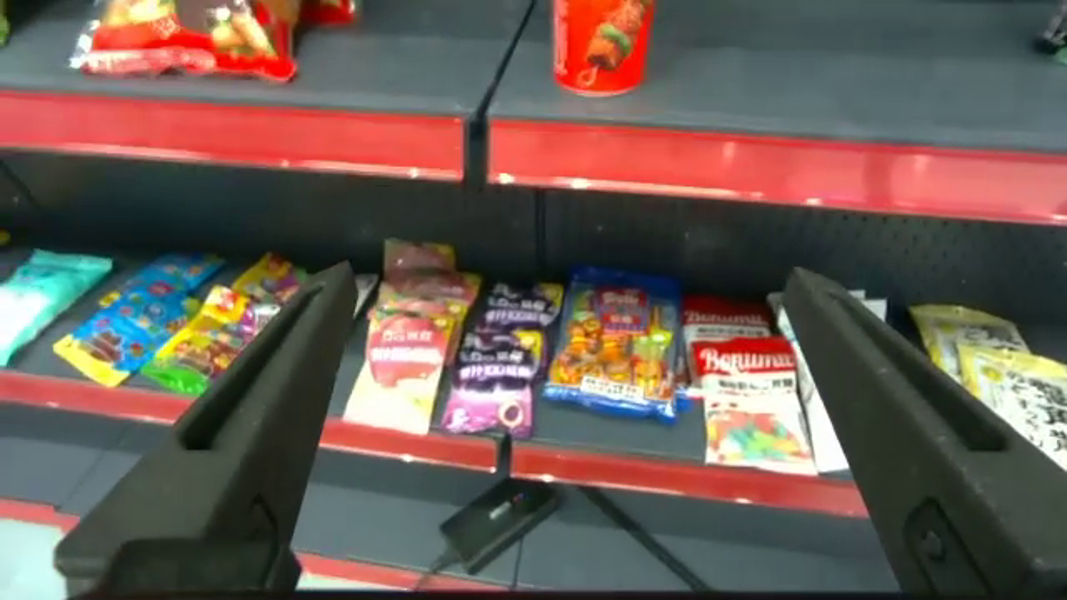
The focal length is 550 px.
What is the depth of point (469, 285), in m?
0.797
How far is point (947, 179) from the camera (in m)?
0.329
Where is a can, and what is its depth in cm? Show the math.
Pixel: (602, 27)
Edges: (554, 48), (647, 48)
Apparent size = 647 - 554 = 93 px
True size: about 6.3 cm
Depth = focal length * true size / apparent size = 550 * 6.3 / 93 = 37.3 cm
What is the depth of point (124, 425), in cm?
118.2
